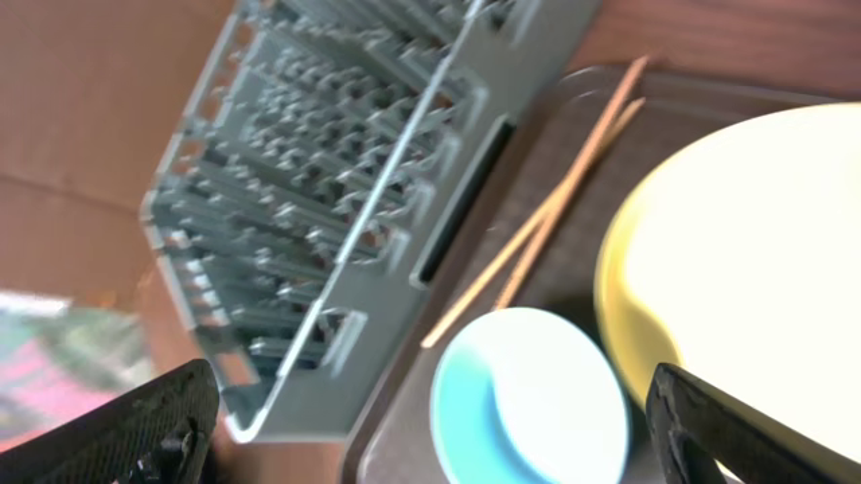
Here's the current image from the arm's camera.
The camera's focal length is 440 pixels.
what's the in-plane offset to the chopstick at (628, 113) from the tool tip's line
13.4 cm to the right, then 2.8 cm up.
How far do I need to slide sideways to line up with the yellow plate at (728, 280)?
16.0 cm to the right.
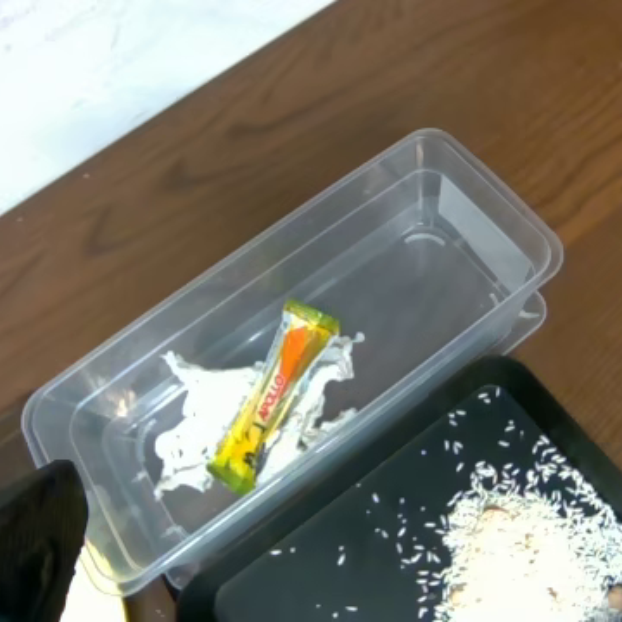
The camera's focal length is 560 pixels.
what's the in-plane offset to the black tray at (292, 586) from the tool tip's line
4.2 cm to the left, then 24.6 cm down.
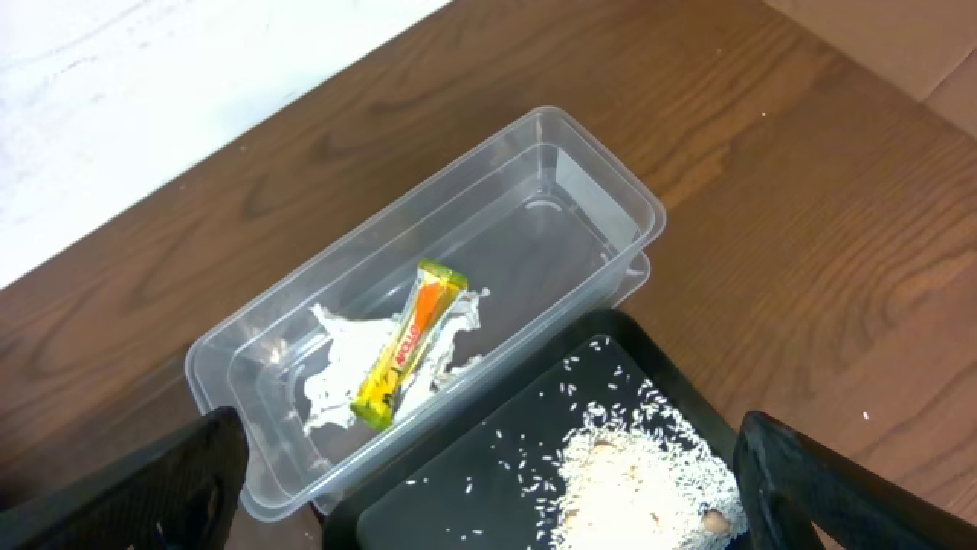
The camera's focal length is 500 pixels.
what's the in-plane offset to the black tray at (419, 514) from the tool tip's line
5.0 cm to the left, then 24.4 cm down.
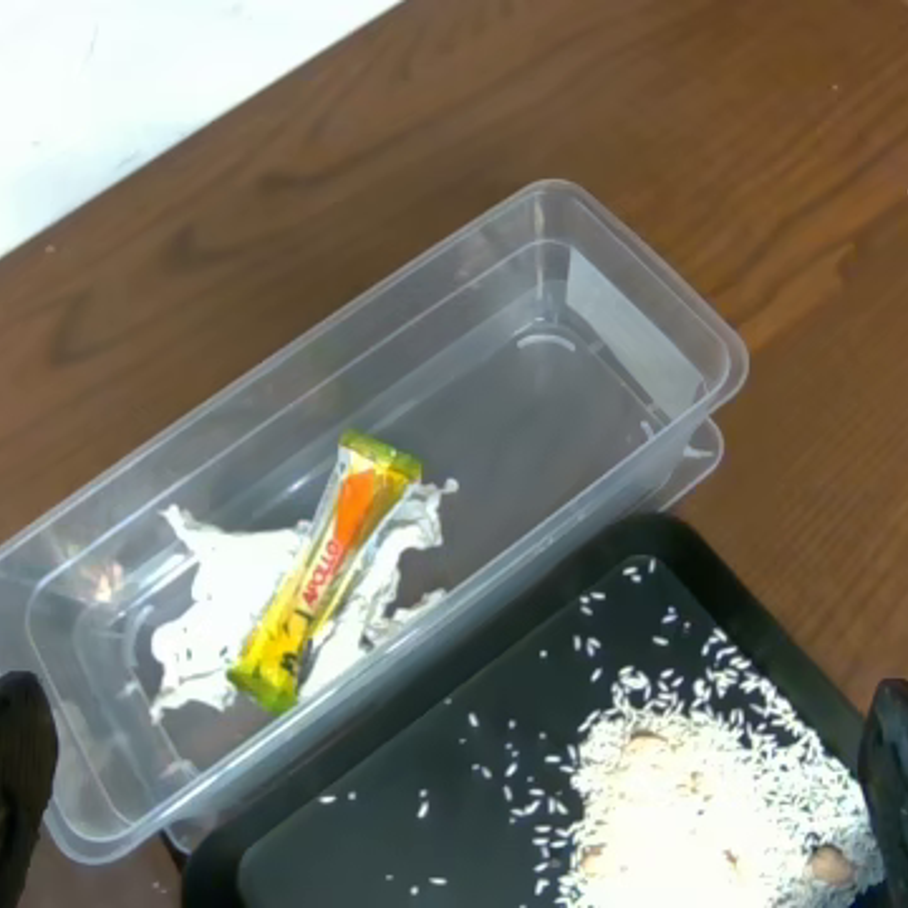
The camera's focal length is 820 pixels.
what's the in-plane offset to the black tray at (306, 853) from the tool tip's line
6.5 cm to the left, then 24.7 cm down.
